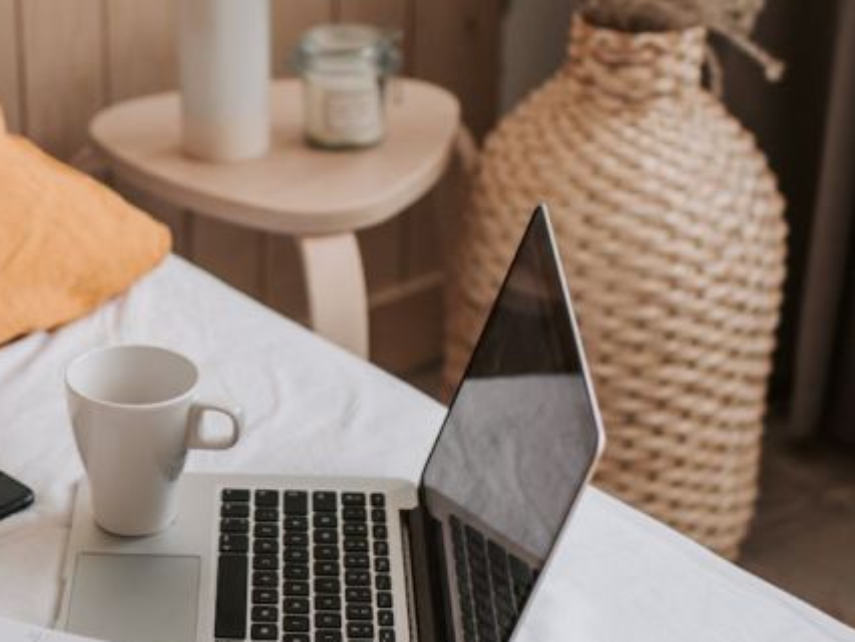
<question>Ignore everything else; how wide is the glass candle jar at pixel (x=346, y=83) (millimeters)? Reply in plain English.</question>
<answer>From the image, the width of the glass candle jar at pixel (x=346, y=83) is estimated at 69 mm.</answer>
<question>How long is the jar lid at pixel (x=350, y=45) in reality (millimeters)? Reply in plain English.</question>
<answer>The estimated length of the jar lid at pixel (x=350, y=45) is 80 mm.</answer>
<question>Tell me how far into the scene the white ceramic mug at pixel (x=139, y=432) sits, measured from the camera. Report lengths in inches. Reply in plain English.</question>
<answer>Relative to the camera, the white ceramic mug at pixel (x=139, y=432) sits at a depth of 59.3 in.</answer>
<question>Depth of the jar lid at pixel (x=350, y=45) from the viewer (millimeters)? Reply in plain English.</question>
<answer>Along the camera's viewing axis, the jar lid at pixel (x=350, y=45) is 2065 mm out.</answer>
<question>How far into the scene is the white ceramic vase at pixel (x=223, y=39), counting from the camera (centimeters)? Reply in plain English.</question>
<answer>In this image, the depth of the white ceramic vase at pixel (x=223, y=39) is roughly 200.7 cm.</answer>
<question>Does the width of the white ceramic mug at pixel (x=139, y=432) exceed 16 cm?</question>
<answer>No</answer>
